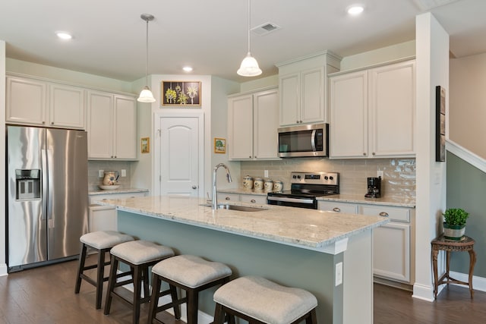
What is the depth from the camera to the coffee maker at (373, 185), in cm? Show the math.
Edges: (373, 177), (373, 198)
Physical size across the view ≈ 24.3 cm
Size in the image = 198 − 177 = 21 px
Focal length ≈ 320 px
Distance = focal length × physical size ÷ size in the image = 320 × 24.3 ÷ 21 = 370.3 cm
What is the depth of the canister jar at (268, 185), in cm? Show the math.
Edges: (268, 178), (268, 192)
Physical size across the view ≈ 21.7 cm
Size in the image = 192 − 178 = 14 px
Distance = focal length × physical size ÷ size in the image = 320 × 21.7 ÷ 14 = 496.0 cm
